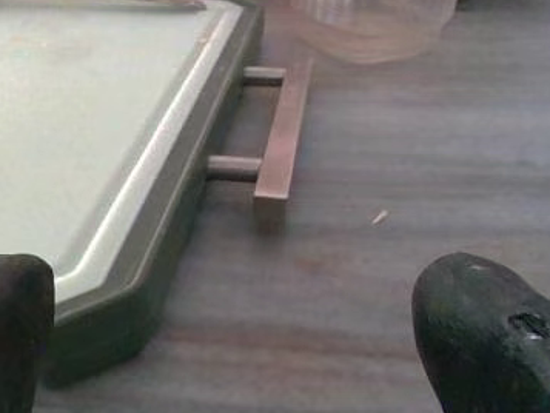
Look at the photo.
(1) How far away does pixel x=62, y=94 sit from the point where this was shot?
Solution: 10.0 in
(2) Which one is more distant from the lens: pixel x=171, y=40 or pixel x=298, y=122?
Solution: pixel x=171, y=40
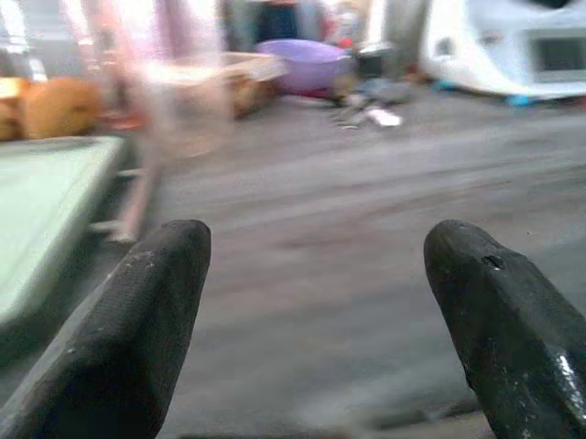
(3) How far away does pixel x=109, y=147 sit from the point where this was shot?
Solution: 14.5 in
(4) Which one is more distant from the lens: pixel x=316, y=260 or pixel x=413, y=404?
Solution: pixel x=316, y=260
